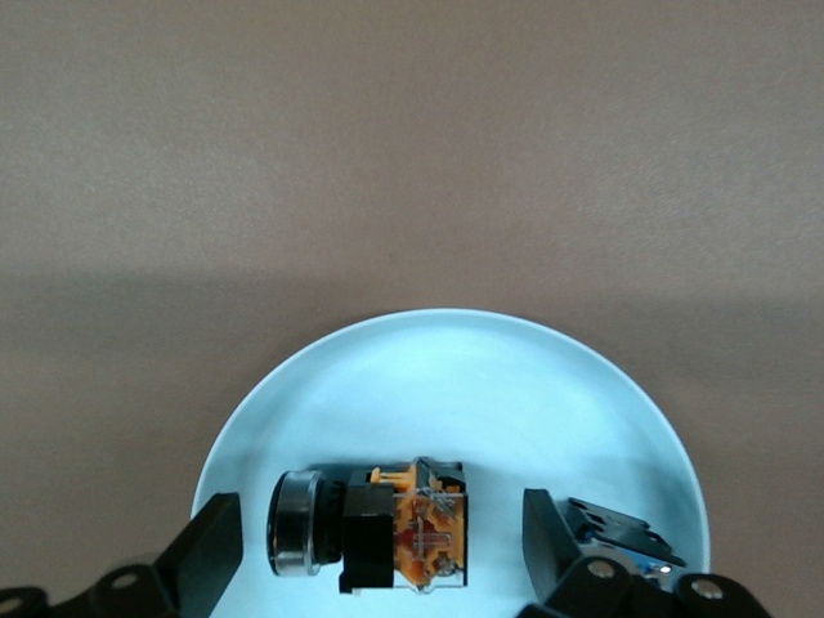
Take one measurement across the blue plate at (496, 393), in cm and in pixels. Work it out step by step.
Actual size ≈ 16.9 cm
Opposite edges: (205, 463), (690, 463)
Size in pixels = 690 - 205 = 485 px
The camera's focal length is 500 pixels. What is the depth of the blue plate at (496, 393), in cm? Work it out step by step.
Distance from the camera = focal length * actual size / size in pixels = 500 * 16.9 / 485 = 17.4 cm
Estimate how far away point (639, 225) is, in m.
0.18
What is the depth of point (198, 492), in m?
0.18
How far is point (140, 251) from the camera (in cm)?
18.7
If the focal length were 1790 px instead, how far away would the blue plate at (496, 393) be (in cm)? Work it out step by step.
Distance from the camera = focal length * actual size / size in pixels = 1790 * 16.9 / 485 = 62.4 cm
